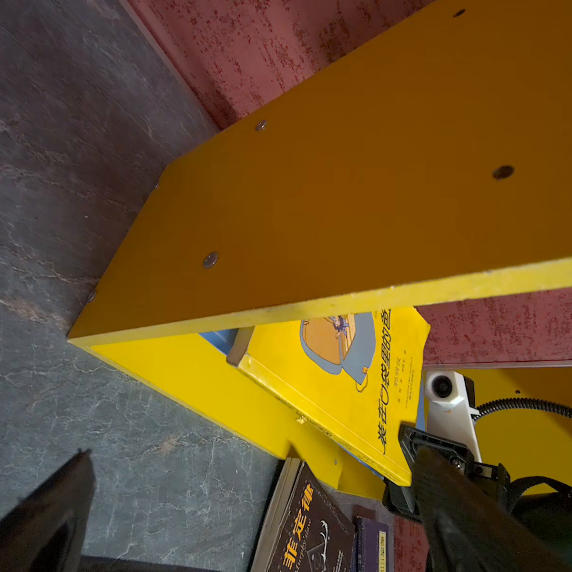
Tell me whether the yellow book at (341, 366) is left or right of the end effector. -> right
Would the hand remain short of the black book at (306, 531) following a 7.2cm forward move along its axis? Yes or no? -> yes
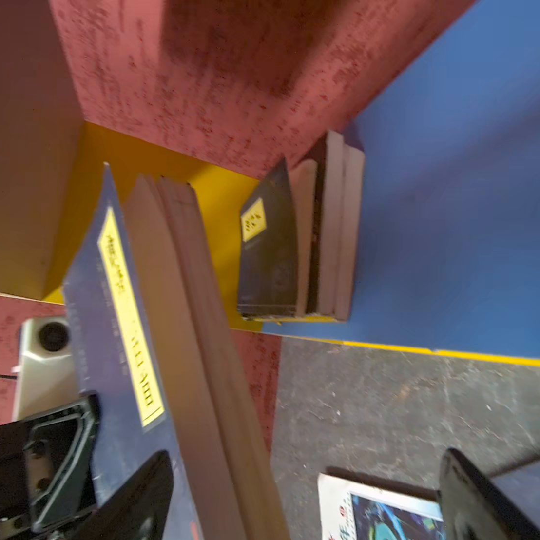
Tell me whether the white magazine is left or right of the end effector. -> right
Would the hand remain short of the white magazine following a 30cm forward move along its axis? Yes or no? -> no
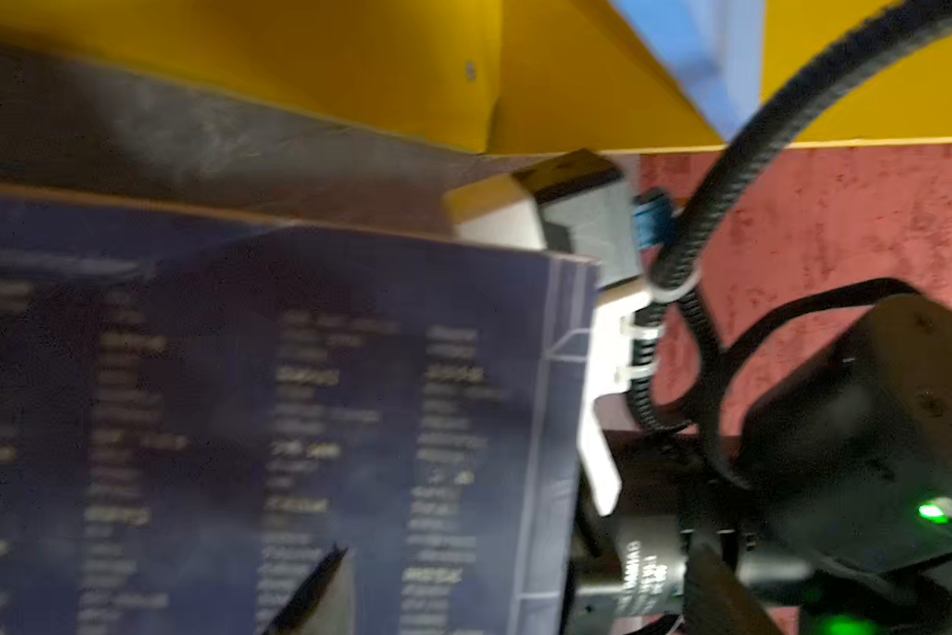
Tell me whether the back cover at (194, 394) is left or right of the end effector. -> left
